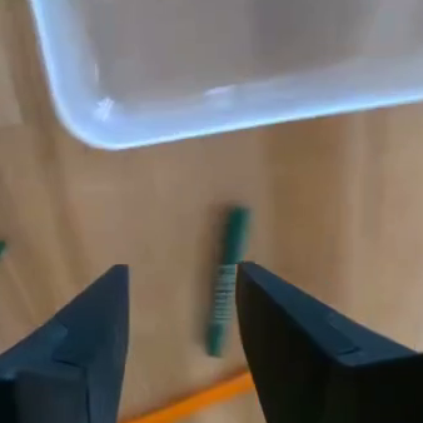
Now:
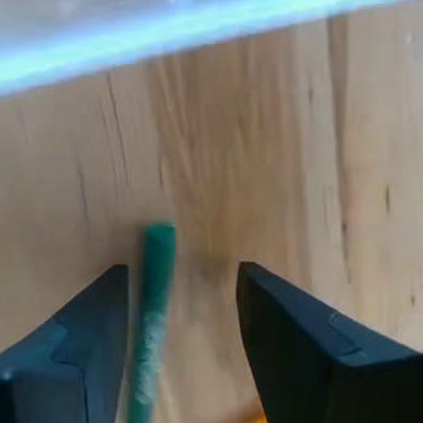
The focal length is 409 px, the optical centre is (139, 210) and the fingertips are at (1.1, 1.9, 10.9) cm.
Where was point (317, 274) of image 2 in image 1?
[353, 264]
